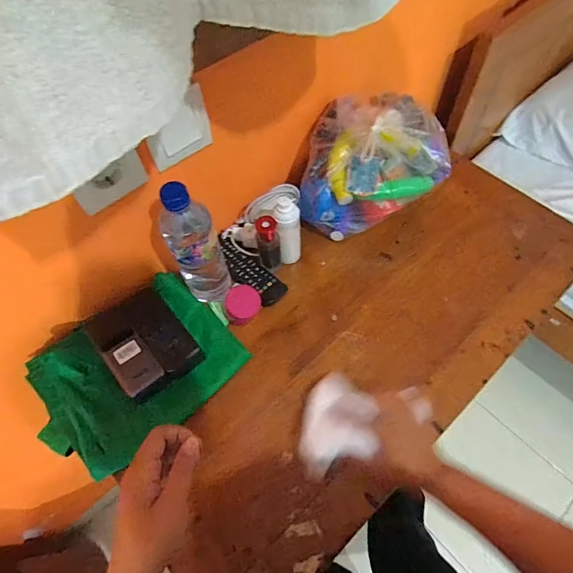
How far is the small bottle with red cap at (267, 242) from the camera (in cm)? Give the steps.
Edges: (264, 215), (272, 270)
Real span ≈ 8.5 cm
Span in the image = √((272 − 264)² + (270 − 215)²) = 56 px
Focal length ≈ 380 px
Distance = focal length × real span / span in the image = 380 × 8.5 / 56 = 57.7 cm
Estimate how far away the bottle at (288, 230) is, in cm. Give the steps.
Edges: (285, 196), (292, 264)
Real span ≈ 10.5 cm
Span in the image = √((292 − 285)² + (264 − 196)²) = 68 px
Distance = focal length × real span / span in the image = 380 × 10.5 / 68 = 58.7 cm
